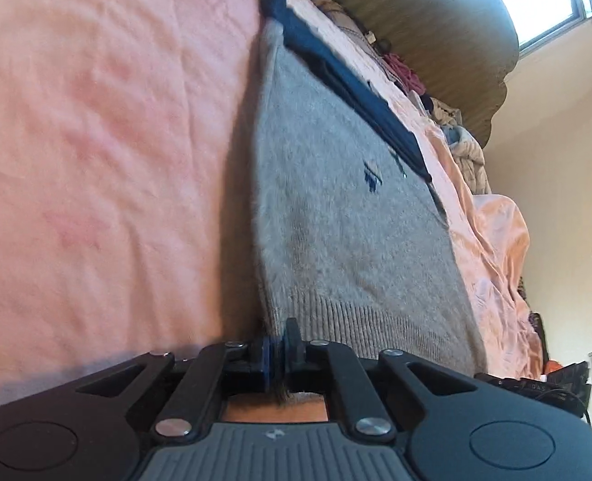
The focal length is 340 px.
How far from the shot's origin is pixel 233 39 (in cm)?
27.9

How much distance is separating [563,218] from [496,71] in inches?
42.01

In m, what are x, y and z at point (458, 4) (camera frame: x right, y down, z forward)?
(0.826, -1.164, 1.253)

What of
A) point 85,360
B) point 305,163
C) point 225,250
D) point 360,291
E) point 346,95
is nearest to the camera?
point 85,360

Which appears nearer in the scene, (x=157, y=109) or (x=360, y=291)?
(x=157, y=109)

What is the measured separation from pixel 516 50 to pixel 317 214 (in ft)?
7.05

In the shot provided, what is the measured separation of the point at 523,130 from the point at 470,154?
49.51 inches

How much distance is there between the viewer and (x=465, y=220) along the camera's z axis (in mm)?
757

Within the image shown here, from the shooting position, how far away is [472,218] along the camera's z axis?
2.641ft

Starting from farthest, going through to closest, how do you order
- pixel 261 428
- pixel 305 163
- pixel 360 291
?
pixel 305 163, pixel 360 291, pixel 261 428

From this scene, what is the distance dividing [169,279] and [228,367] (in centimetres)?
5.4

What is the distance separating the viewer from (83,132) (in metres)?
0.12

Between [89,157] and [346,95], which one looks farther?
[346,95]

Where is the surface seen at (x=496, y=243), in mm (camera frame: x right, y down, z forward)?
(578, 6, 867)

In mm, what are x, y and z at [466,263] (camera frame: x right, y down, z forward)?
(300, 38, 550)

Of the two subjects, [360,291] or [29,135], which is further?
[360,291]

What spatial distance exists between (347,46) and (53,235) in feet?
2.46

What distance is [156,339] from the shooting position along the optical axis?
0.381 ft

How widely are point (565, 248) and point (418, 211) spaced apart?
212.6 centimetres

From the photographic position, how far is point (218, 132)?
0.20m

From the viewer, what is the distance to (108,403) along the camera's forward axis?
61 millimetres

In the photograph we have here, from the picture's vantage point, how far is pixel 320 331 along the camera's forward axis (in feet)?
0.54

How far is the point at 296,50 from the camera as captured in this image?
1.191 ft
